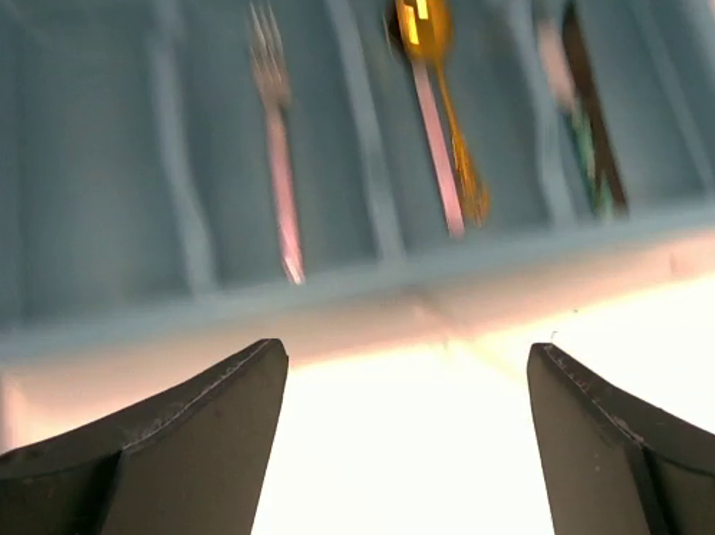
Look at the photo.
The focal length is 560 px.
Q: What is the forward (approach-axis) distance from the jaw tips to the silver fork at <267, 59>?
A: Approximately 34.0 centimeters
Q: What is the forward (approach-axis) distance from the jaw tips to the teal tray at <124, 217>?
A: Approximately 21.1 centimeters
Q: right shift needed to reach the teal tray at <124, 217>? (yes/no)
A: No
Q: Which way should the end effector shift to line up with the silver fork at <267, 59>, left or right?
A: Left
